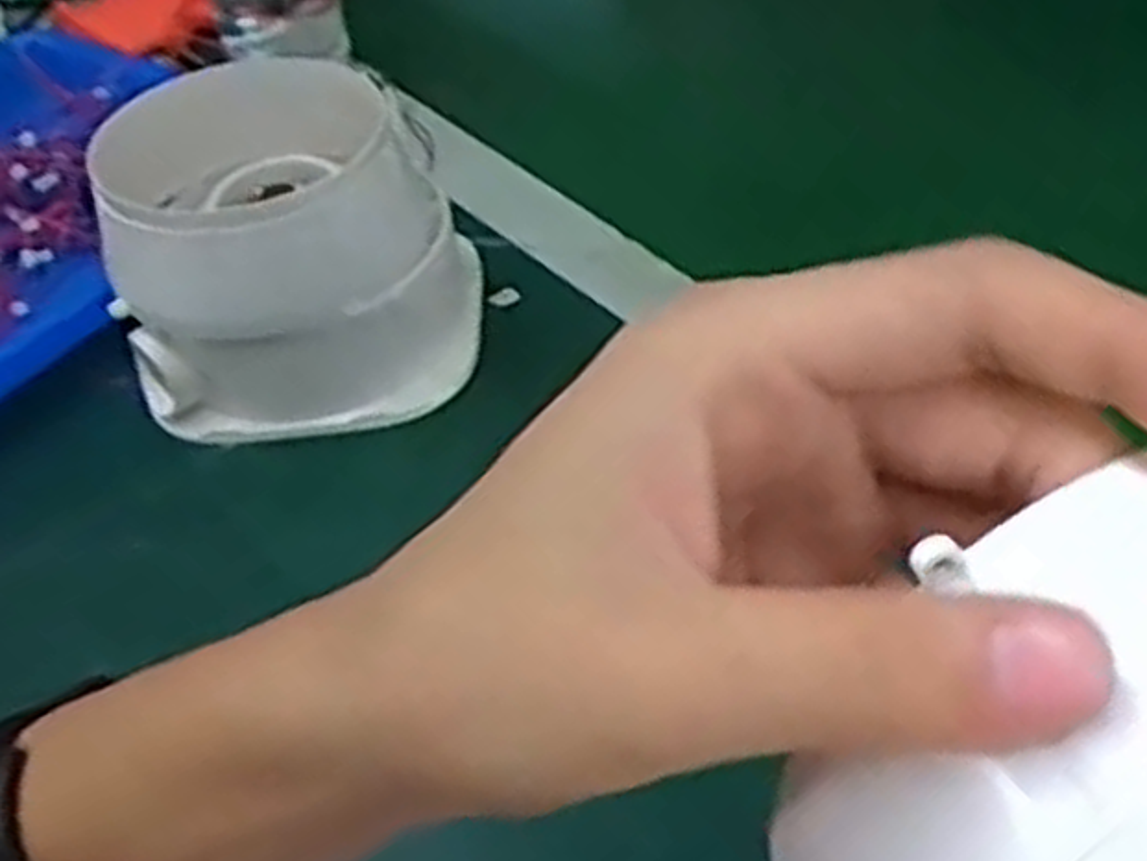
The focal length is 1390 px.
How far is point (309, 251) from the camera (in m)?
0.523
